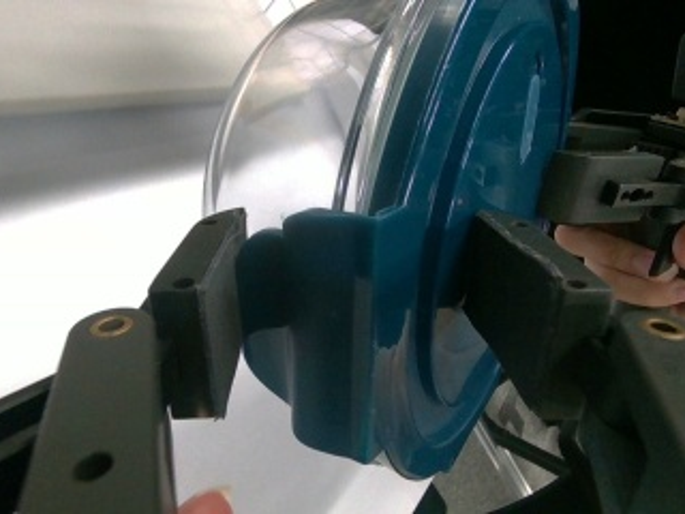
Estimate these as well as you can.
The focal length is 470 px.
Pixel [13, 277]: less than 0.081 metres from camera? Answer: No.
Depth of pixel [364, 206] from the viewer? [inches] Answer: Roughly 3.7 inches.
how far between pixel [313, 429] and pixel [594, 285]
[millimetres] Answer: Roughly 61 millimetres.
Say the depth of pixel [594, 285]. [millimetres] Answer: Roughly 79 millimetres.
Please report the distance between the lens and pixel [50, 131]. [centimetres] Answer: Roughly 22.8 centimetres.
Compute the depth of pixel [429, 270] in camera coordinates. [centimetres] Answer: Roughly 10.1 centimetres.
